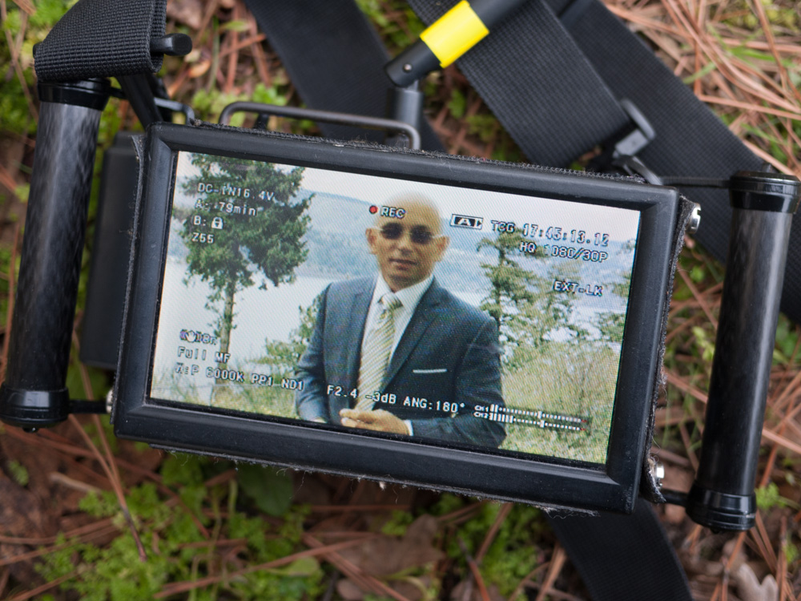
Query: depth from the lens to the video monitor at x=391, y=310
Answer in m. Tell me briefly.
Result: About 0.268m.
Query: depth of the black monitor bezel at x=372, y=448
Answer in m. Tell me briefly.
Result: About 0.269m.
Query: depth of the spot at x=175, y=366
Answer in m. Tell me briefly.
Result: About 0.271m.
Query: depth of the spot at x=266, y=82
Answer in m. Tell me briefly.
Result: About 0.341m.
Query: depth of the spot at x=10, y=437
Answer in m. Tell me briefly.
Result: About 0.339m.
